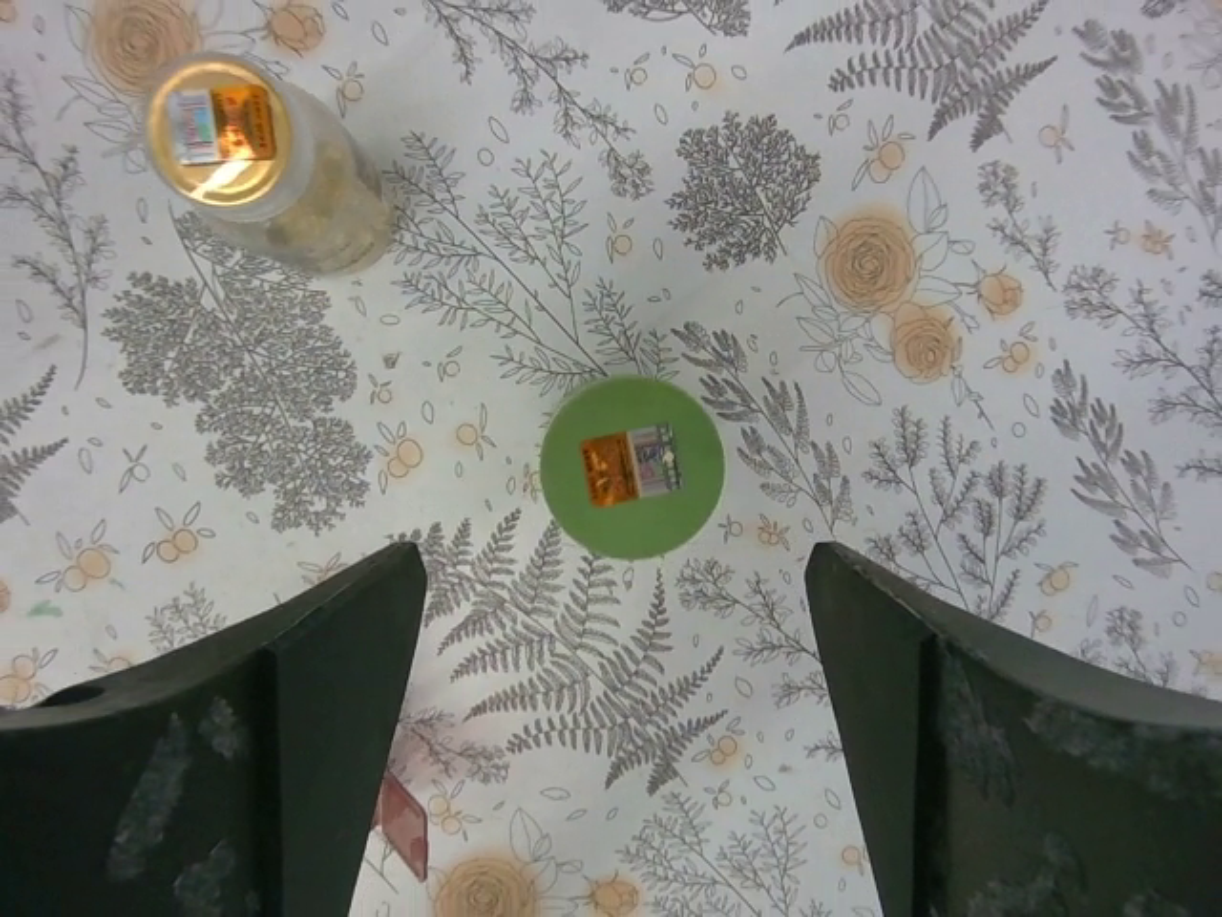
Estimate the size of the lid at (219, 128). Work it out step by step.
Real size ≈ 3.8 cm
Opposite edges: (219, 54), (219, 207)
Size in the image = 207 - 54 = 153 px
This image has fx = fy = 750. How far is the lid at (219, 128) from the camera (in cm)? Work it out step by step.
Depth = focal length · real size / size in the image = 750 · 3.8 / 153 = 18.6 cm
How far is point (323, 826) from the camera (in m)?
0.101
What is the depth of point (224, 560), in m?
0.298
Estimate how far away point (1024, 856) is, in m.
0.071
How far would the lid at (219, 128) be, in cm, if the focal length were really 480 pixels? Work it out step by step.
Depth = focal length · real size / size in the image = 480 · 3.8 / 153 = 11.9 cm
